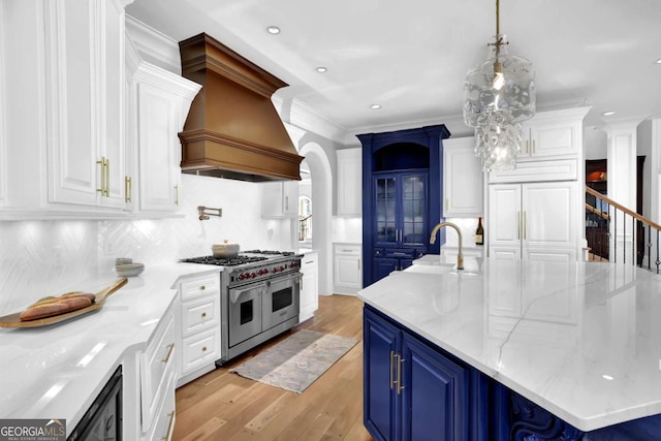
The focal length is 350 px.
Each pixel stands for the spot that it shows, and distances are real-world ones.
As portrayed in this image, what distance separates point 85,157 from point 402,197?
15.0 feet

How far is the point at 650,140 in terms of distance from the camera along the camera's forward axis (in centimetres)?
568

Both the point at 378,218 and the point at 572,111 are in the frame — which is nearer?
the point at 572,111

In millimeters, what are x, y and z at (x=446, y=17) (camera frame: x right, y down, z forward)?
(883, -1546, 2635)

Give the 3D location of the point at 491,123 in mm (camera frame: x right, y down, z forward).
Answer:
(1211, -732, 2615)

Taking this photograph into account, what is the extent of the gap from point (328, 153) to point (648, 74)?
4.05m

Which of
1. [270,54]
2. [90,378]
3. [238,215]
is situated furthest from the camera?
[238,215]

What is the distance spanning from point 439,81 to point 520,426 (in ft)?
11.9

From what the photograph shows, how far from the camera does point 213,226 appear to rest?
3699 mm

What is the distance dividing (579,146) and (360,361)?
3.71 m

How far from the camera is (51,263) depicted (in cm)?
191

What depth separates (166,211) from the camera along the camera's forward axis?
2.77 metres

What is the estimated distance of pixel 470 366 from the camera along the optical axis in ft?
3.94

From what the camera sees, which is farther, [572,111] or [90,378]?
[572,111]

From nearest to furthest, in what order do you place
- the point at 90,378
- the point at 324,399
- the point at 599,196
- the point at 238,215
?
the point at 90,378 < the point at 324,399 < the point at 238,215 < the point at 599,196

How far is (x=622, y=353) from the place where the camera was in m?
1.06

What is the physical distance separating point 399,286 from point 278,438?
1.19m

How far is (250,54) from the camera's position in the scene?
10.5ft

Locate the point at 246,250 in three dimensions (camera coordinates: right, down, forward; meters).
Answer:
(-1.01, 0.36, 4.17)

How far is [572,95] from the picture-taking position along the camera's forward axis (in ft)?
14.0

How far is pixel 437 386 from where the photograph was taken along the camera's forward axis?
1.33 meters

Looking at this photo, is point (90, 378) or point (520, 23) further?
point (520, 23)

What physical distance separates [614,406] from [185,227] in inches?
130
